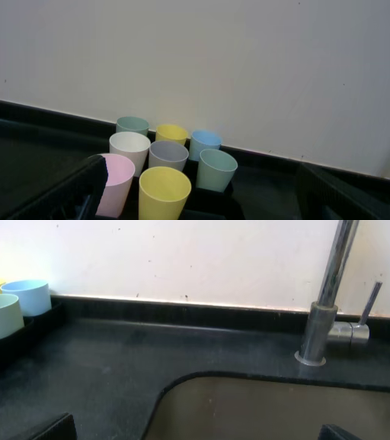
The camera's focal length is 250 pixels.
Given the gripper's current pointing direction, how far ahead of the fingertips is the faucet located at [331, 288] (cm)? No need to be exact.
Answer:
28 cm.
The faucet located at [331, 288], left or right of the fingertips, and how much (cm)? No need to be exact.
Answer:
19 cm to the right.
